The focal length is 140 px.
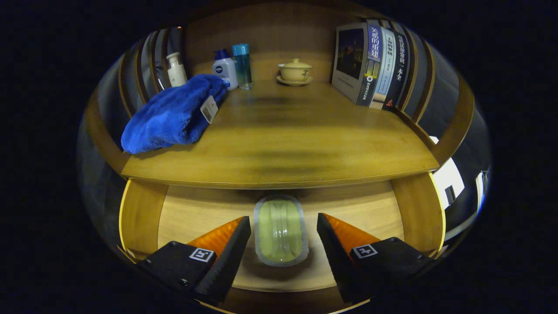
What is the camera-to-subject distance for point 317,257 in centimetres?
16.9

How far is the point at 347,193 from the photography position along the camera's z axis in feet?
0.81

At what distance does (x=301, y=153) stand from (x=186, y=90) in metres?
0.21

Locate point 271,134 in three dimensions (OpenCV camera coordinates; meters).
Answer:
(-0.014, -0.040, 0.175)

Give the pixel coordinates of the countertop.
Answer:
(283, 144)

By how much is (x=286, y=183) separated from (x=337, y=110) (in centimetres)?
18.7

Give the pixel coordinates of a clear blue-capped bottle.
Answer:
(242, 65)

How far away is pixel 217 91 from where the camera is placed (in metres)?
0.21

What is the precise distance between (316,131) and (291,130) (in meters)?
0.03

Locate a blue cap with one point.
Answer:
(221, 55)

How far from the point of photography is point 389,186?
0.26 meters

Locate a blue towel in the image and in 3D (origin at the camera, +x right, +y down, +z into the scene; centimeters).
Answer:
(175,115), at (-13.0, -6.5, 12.7)

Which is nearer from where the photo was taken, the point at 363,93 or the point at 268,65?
the point at 363,93

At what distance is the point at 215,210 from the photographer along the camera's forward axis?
0.23 metres

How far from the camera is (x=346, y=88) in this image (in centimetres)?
27.0

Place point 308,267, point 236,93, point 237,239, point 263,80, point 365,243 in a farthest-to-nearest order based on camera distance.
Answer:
point 263,80, point 236,93, point 308,267, point 237,239, point 365,243

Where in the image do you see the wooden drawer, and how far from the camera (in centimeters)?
(192, 213), 21.9 centimeters

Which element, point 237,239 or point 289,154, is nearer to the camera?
point 237,239

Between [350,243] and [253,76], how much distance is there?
47.5cm

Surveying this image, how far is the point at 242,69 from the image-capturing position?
262 mm

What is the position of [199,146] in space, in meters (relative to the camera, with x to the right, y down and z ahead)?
(-0.109, -0.025, 0.165)

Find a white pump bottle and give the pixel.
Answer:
(176, 70)

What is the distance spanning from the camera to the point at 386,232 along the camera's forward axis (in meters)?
0.19
